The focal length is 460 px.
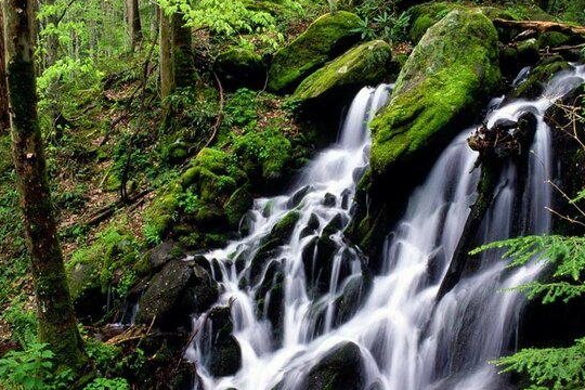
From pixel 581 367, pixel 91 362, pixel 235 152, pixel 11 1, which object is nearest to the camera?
pixel 581 367

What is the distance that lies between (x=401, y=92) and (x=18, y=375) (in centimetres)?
719

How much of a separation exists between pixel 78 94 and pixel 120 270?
943cm

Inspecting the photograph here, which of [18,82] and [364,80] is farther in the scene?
[364,80]

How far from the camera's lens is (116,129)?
12.2 metres

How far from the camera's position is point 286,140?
992cm

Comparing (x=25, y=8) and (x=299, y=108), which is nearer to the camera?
(x=25, y=8)

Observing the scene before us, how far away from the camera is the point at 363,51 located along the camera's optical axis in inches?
416

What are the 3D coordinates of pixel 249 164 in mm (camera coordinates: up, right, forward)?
(640, -887, 9534)

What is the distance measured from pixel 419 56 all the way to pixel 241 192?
4.29 metres

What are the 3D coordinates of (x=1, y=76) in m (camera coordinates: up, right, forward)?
(3.10, -7.61, 11.95)

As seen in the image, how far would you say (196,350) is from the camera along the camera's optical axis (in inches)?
267

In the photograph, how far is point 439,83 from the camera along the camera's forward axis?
8.06m

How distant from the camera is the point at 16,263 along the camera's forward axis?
352 inches

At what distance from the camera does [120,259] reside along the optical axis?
314 inches

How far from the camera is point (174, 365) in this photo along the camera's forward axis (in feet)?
21.2

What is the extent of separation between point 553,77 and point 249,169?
581 cm

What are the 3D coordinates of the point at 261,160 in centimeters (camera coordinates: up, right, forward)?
(71, -64, 959)

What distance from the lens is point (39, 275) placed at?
5151 millimetres

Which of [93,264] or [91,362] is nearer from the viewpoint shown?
[91,362]

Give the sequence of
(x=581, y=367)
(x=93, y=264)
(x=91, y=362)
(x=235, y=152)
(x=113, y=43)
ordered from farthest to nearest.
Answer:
(x=113, y=43)
(x=235, y=152)
(x=93, y=264)
(x=91, y=362)
(x=581, y=367)

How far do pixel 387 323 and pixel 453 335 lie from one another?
98 cm

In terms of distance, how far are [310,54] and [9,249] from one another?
8184 mm
